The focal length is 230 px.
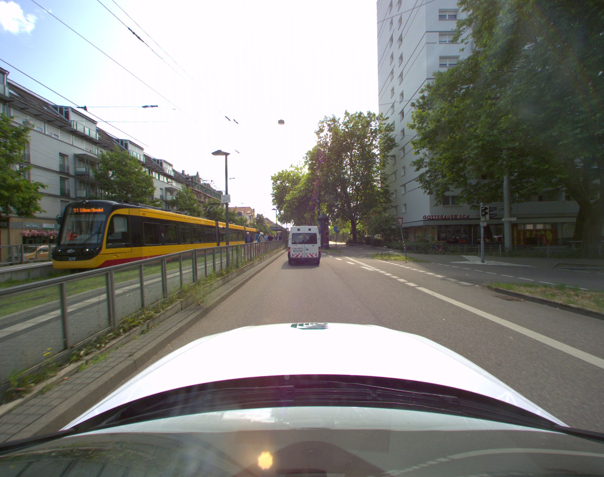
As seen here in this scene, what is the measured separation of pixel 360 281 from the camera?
819 cm

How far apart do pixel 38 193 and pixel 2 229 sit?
6.85 meters

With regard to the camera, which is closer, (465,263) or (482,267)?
(482,267)

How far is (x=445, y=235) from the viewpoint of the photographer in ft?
104

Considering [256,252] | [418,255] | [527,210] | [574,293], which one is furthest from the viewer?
[527,210]

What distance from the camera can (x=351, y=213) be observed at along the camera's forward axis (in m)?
33.9

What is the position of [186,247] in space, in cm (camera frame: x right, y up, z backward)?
(-866, -72, -1640)

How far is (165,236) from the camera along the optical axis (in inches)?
543

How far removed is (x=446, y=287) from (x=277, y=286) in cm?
526

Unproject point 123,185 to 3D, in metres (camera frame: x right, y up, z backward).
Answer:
(-22.75, 6.33, -28.07)

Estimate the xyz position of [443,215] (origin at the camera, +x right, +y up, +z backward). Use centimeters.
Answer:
(1516, 234, -2499)

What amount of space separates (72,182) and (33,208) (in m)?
12.2

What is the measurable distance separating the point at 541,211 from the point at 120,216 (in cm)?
3995

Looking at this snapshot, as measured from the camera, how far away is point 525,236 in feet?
88.4

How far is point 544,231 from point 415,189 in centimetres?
1536

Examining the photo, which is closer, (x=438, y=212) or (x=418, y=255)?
(x=418, y=255)

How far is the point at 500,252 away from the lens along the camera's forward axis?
1926cm

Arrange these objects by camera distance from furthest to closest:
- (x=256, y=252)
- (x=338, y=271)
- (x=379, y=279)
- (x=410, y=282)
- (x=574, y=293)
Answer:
(x=256, y=252) > (x=338, y=271) > (x=379, y=279) > (x=410, y=282) > (x=574, y=293)

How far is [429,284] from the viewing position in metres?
7.47

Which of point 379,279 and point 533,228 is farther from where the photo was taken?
point 533,228

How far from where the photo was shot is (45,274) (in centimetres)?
993

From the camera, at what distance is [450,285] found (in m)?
7.27

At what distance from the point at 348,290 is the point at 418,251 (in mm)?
16534
